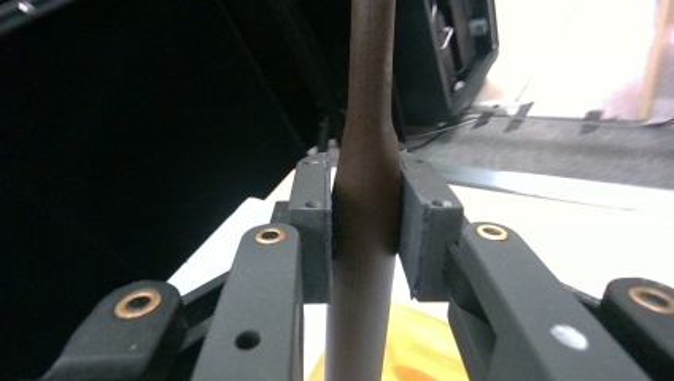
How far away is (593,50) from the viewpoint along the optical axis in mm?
1624

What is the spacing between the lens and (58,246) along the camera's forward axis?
3.016 feet

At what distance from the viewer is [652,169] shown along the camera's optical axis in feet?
3.50

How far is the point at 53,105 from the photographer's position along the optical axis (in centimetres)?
86.0

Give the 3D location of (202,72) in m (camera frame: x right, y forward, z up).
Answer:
(-0.435, 1.125, 0.391)

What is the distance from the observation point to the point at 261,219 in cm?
46.8

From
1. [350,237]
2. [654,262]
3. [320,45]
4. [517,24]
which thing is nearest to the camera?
[350,237]

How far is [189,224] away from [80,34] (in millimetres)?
622

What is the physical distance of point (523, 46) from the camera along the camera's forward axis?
6.207 feet

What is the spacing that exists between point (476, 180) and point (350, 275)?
81.8 cm

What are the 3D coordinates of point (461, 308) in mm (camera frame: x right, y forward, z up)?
(28, 76, -26)

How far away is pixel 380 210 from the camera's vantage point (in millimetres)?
92

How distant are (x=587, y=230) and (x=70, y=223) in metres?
1.13

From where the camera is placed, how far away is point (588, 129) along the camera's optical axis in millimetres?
1290

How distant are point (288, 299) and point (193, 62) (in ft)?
3.97

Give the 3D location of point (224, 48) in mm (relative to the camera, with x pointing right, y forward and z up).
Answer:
(-377, 1172, 489)

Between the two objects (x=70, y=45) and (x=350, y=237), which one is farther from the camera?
(x=70, y=45)

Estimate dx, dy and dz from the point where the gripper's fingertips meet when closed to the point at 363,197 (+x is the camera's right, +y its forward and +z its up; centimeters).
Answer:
(-0.2, -2.2, 0.7)

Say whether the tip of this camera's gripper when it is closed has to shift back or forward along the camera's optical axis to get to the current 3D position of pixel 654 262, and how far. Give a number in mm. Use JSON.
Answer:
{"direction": "forward", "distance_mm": 147}

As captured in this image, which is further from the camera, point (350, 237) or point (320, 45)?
point (320, 45)

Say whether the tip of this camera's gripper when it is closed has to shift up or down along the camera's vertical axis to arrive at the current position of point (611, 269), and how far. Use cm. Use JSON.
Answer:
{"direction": "down", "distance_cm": 5.2}

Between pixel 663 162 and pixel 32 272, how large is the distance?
1841 millimetres

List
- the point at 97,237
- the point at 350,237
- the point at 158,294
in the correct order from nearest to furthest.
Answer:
the point at 158,294
the point at 350,237
the point at 97,237

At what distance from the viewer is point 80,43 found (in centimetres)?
87.7

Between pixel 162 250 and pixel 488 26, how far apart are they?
5.866 feet

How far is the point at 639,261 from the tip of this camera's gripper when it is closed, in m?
0.28

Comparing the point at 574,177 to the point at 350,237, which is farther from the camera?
the point at 574,177
